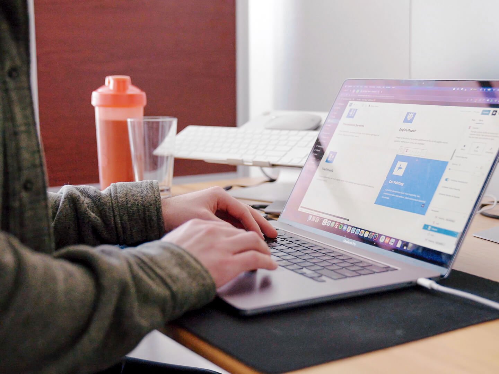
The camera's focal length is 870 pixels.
Which is the more faraway one, the spot at pixel (446, 12) or the silver macbook pro laptop near (383, 191)? It would be the spot at pixel (446, 12).
Give an estimate of the distance between the white apple keyboard near (245, 145) and the orange shaker bottle near (115, 127). Use m. Estimated: 0.235 meters.
Say the depth of the orange shaker bottle near (115, 127). Use m. 1.527 meters from the camera.
How far from the camera would you say the shirt sleeve cuff near (180, 277) is? Use m. That's 0.866 meters.
How far is the laptop keyboard near (320, 259) from the silver macbook pro laptop near (383, 191)? Use m. The distance is about 0.130 meters.
I need the depth offset of the spot at pixel (224, 89) relative to the laptop keyboard near (320, 259), please. Use m. 1.120 meters, approximately.
